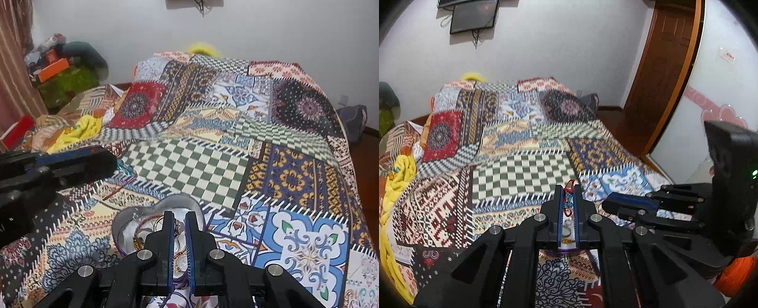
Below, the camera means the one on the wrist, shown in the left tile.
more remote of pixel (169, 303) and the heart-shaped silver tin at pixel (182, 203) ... The heart-shaped silver tin at pixel (182, 203).
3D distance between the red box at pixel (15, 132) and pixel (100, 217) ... 1143 mm.
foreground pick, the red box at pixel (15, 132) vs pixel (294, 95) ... Pixel (294, 95).
